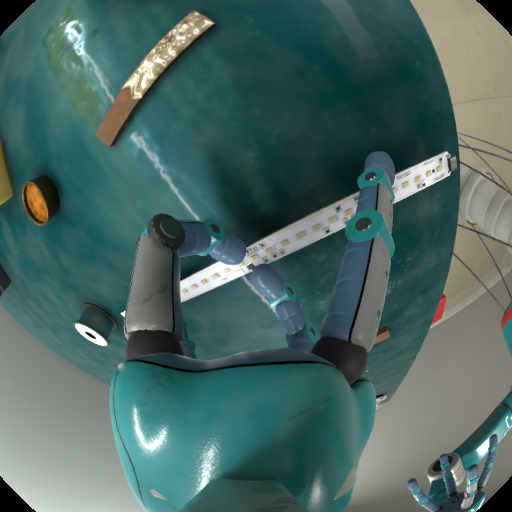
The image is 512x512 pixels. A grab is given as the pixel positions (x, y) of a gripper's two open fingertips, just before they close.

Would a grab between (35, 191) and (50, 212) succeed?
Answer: No

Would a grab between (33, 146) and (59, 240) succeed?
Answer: Yes

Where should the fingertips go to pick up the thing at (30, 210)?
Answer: [[32, 164], [58, 228]]

